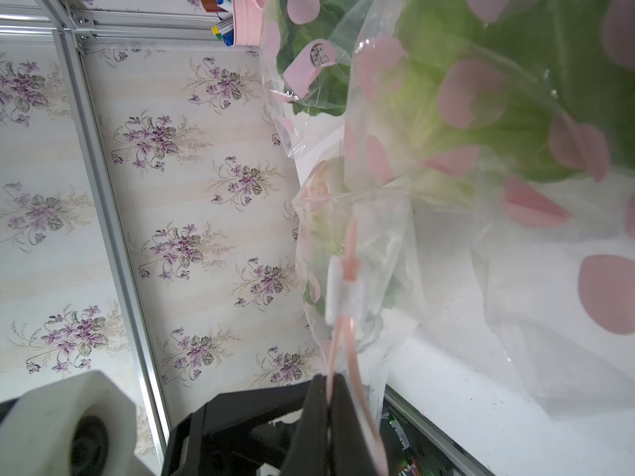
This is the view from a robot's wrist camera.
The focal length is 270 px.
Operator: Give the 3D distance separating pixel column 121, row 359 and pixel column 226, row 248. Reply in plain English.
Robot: My estimate is 29.0 centimetres.
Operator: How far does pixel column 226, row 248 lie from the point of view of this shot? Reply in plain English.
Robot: The camera is 63.8 centimetres from pixel column 226, row 248.
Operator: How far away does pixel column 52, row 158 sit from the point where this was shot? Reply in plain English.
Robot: 53.7 centimetres from the camera.
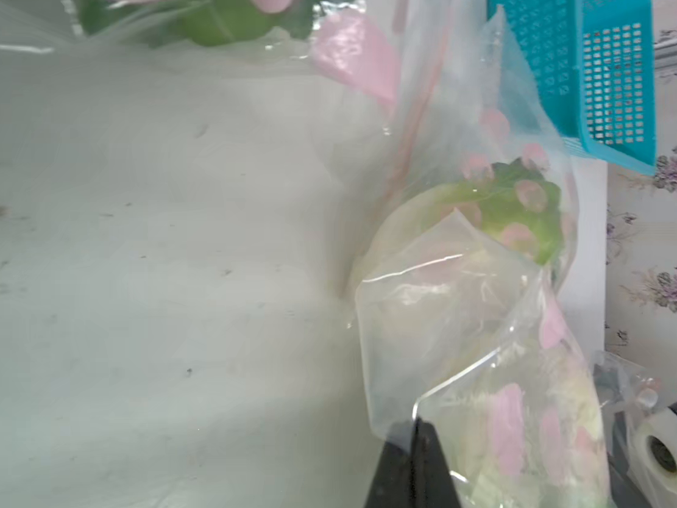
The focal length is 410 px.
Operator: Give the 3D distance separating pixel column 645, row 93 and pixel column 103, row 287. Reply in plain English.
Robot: My estimate is 66.3 centimetres.
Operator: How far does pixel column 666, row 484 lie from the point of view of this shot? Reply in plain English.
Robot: The camera is 22.3 centimetres from pixel column 666, row 484.
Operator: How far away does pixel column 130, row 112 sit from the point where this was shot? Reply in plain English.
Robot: 19.6 centimetres from the camera.
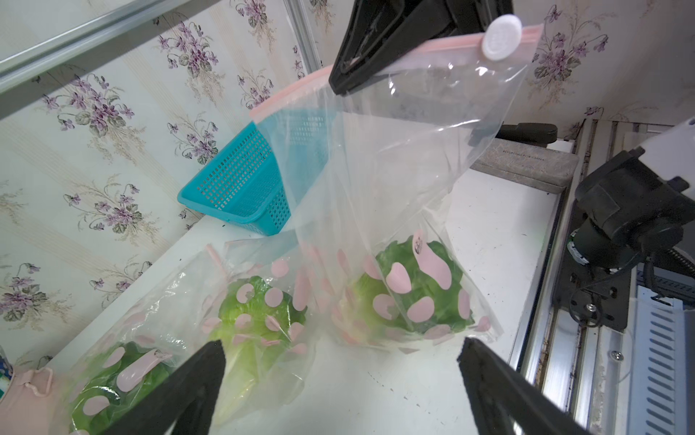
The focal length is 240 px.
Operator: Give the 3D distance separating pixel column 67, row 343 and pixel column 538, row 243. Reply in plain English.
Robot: My estimate is 94.7 centimetres.
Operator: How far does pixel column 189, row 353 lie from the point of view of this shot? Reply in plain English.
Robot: The camera is 38.6 centimetres from pixel column 189, row 353.
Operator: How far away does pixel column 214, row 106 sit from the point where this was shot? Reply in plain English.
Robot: 64.7 centimetres from the camera.
